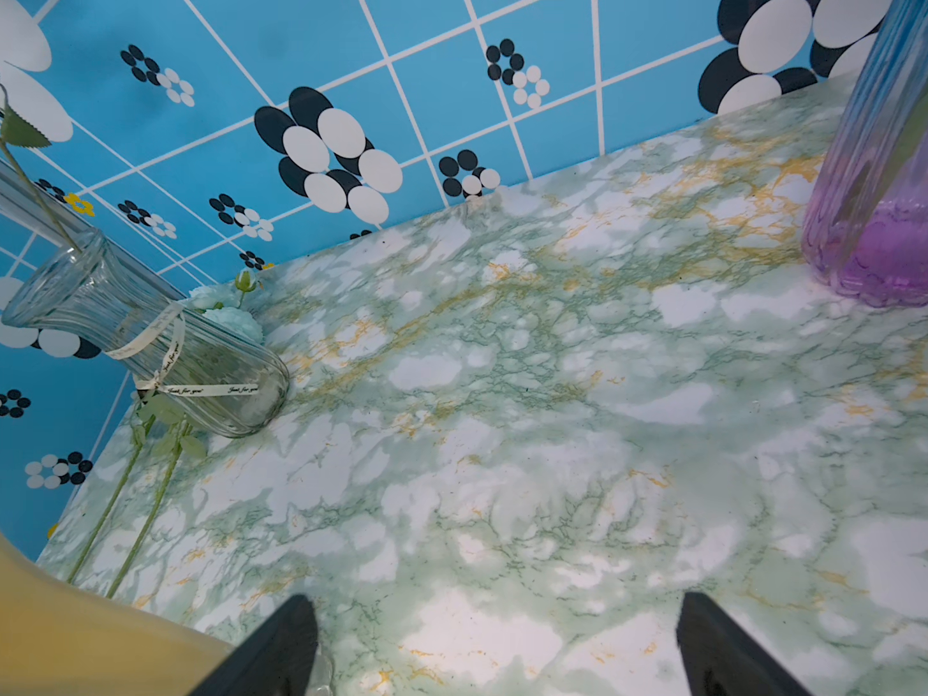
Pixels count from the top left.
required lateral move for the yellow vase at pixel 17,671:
Left.
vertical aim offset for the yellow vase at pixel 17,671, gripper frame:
3.1in down.
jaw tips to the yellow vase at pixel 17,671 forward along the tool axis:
1.3in.
